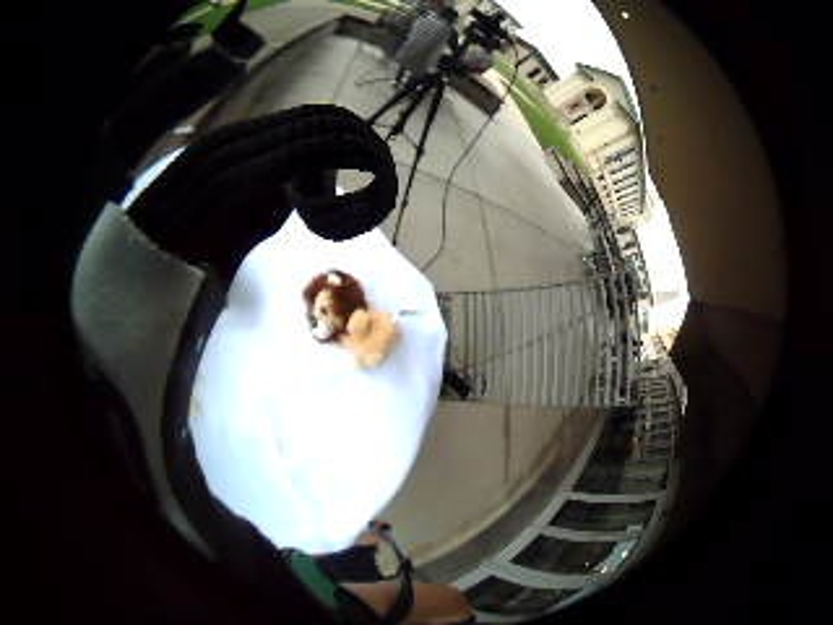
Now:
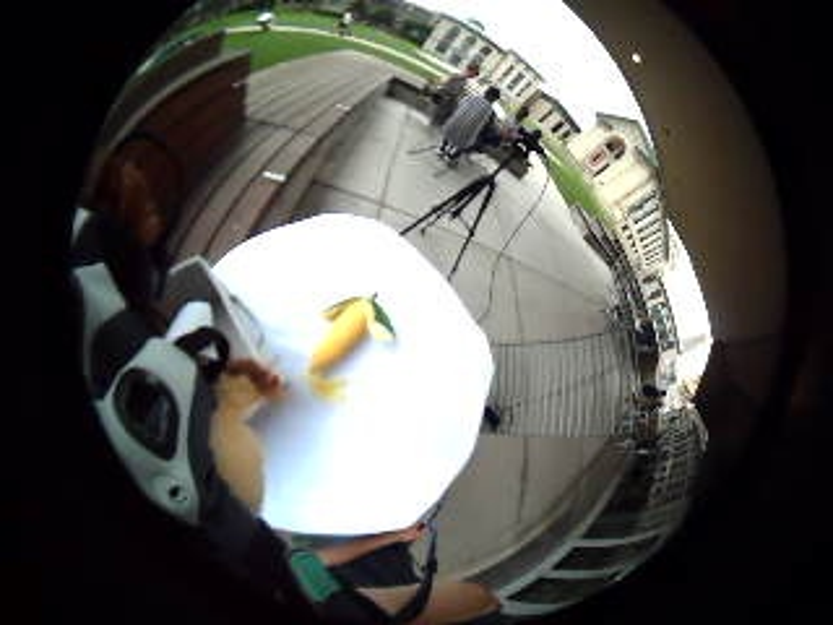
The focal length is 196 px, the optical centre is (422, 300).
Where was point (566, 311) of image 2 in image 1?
[540, 256]
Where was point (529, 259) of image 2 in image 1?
[501, 199]
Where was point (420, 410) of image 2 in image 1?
[312, 416]
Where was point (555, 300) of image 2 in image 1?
[529, 244]
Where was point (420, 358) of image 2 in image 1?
[302, 329]
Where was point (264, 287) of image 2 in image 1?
out of view
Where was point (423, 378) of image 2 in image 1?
[310, 365]
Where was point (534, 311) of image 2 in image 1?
[506, 255]
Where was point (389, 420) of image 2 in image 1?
[266, 434]
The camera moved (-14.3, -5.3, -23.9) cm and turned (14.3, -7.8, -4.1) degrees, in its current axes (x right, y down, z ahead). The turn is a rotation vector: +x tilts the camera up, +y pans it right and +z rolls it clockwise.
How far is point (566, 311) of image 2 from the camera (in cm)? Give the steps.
In image 1: (540, 256)
Lens distortion: too large to triangulate
Depth by eye ~ 254.1 cm
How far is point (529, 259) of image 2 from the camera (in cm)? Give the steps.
In image 1: (501, 199)
Lens distortion: too large to triangulate
Depth by eye ~ 257.2 cm
